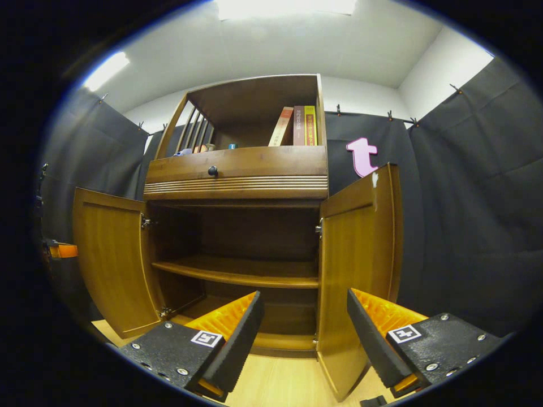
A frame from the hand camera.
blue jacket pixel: Not in view.
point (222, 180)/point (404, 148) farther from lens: point (404, 148)
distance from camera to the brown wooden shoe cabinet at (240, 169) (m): 0.44
